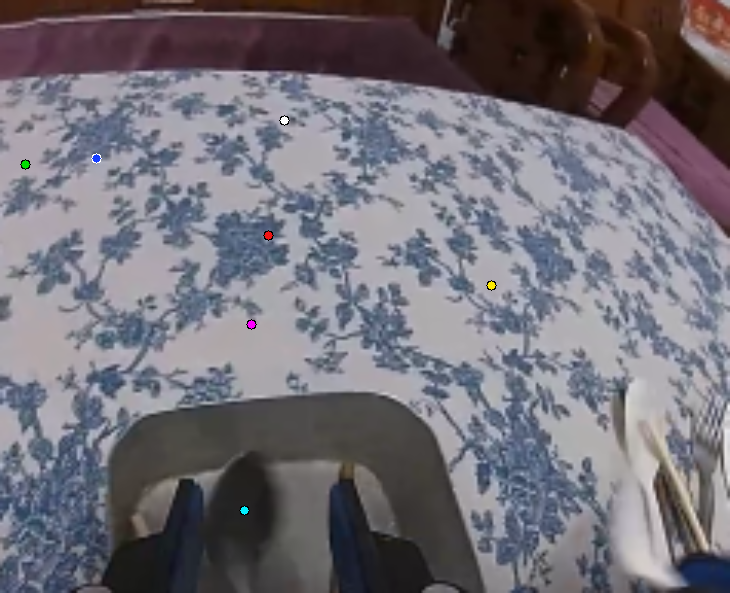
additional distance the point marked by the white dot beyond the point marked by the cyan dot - 25 centimetres.
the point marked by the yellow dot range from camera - 37 centimetres.
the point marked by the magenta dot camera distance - 29 centimetres.
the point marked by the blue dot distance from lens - 36 centimetres.
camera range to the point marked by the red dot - 34 centimetres.
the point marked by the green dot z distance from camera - 34 centimetres.
